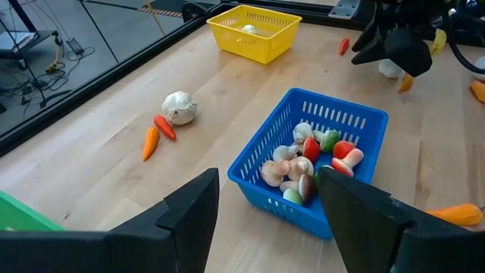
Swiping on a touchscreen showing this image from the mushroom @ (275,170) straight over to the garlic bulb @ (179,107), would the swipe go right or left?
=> left
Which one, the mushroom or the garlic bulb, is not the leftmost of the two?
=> the mushroom
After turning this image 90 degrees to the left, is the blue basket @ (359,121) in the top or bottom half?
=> top
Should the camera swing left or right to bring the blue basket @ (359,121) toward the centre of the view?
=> right
